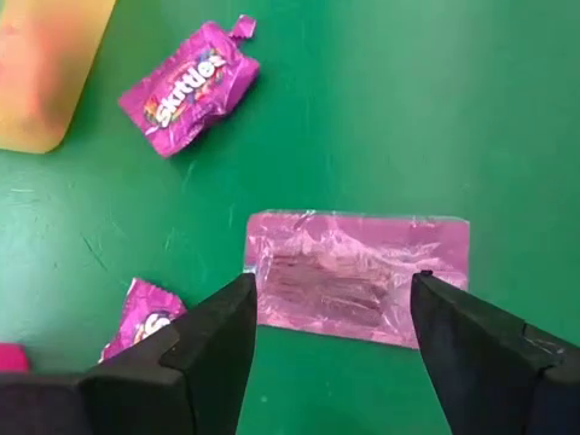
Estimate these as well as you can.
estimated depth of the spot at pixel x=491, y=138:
19.8 centimetres
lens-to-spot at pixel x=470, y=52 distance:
21.3 centimetres
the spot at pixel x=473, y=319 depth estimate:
7.5 centimetres
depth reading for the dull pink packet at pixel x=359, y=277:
19.3 centimetres
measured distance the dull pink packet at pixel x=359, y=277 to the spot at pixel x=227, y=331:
12.5 centimetres
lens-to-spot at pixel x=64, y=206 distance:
25.6 centimetres
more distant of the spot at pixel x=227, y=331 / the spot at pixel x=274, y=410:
The spot at pixel x=274, y=410
